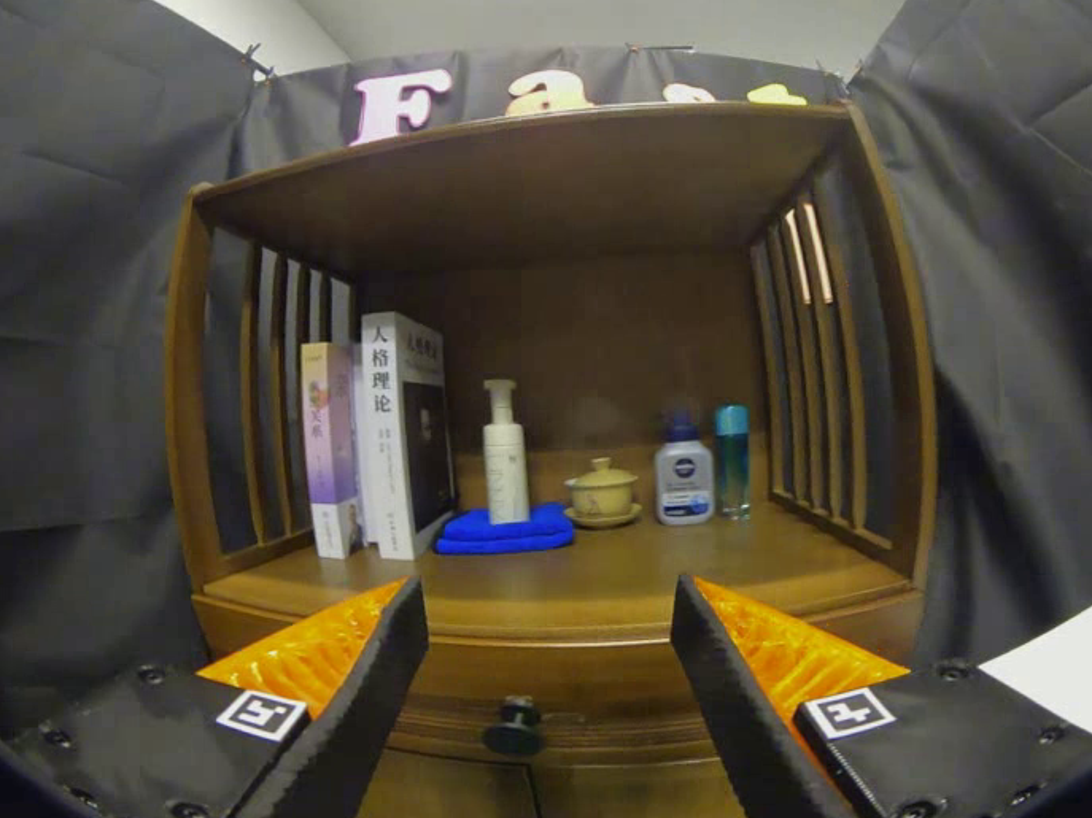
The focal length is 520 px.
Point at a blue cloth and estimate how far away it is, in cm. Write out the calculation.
Pixel: (528, 536)
Edges: (441, 536), (571, 524)
Size in pixels = sqrt((571 - 441)**2 + (536 - 524)**2) = 131 px
Actual size ~ 12.9 cm
Depth = focal length * actual size / size in pixels = 520 * 12.9 / 131 = 51.2 cm
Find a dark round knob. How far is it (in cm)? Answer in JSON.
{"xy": [515, 734], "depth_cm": 25.8}
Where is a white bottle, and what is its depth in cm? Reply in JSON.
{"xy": [501, 436], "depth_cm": 55.3}
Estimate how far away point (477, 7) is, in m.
2.01
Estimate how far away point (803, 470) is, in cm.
50.9
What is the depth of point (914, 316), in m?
0.27
